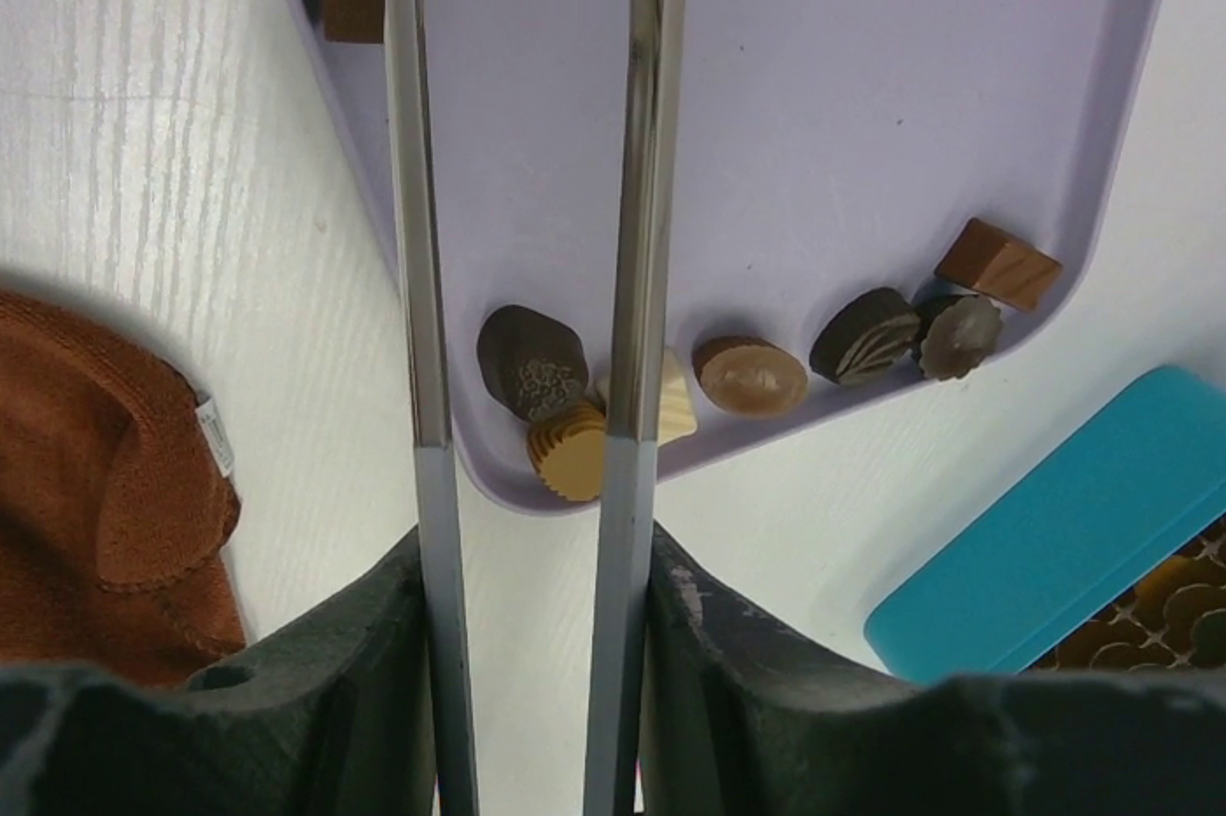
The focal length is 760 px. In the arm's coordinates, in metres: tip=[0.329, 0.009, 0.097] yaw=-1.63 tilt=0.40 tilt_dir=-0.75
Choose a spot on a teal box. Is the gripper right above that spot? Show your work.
Teal box: pixel (1162, 463)
Where the gripper would land: (463, 332)
Offset right in the image ≈ 0.271 m
Offset up in the image ≈ -0.079 m
Image right, in the arm's axes = (cos(yaw), sin(yaw)) = (cos(-1.63), sin(-1.63)) = (-0.059, -0.998)
Image up, in the arm's axes = (-sin(yaw), cos(yaw)) = (0.998, -0.059)
Move = offset right × image right + offset up × image up = 0.271 × (-0.059, -0.998) + (-0.079) × (0.998, -0.059) = (-0.095, -0.266) m
Target = tip + move = (0.329, 0.009) + (-0.095, -0.266) = (0.234, -0.257) m
Length of the move = √((-0.095)² + (-0.266)²) = 0.282 m
Lined up (within 0.02 m)? 0.282 ≥ 0.02, so no
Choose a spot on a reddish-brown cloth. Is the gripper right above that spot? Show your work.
Reddish-brown cloth: pixel (18, 499)
Where the gripper would land: (463, 332)
Offset right in the image ≈ -0.127 m
Offset up in the image ≈ -0.034 m
Image right, in the arm's axes = (cos(yaw), sin(yaw)) = (cos(-1.63), sin(-1.63)) = (-0.059, -0.998)
Image up, in the arm's axes = (-sin(yaw), cos(yaw)) = (0.998, -0.059)
Move = offset right × image right + offset up × image up = -0.127 × (-0.059, -0.998) + (-0.034) × (0.998, -0.059) = (-0.026, 0.129) m
Target = tip + move = (0.329, 0.009) + (-0.026, 0.129) = (0.303, 0.138) m
Length of the move = √((-0.026)² + 0.129²) = 0.132 m
Lined up (within 0.02 m)? 0.132 ≥ 0.02, so no
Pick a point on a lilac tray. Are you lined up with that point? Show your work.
Lilac tray: pixel (888, 118)
Where the gripper would land: (463, 332)
Offset right in the image ≈ 0.126 m
Offset up in the image ≈ 0.053 m
Image right, in the arm's axes = (cos(yaw), sin(yaw)) = (cos(-1.63), sin(-1.63)) = (-0.059, -0.998)
Image up, in the arm's axes = (-sin(yaw), cos(yaw)) = (0.998, -0.059)
Move = offset right × image right + offset up × image up = 0.126 × (-0.059, -0.998) + 0.053 × (0.998, -0.059) = (0.045, -0.129) m
Target = tip + move = (0.329, 0.009) + (0.045, -0.129) = (0.374, -0.120) m
Length of the move = √(0.045² + (-0.129)²) = 0.137 m
Lined up (within 0.02 m)? 0.137 ≥ 0.02, so no
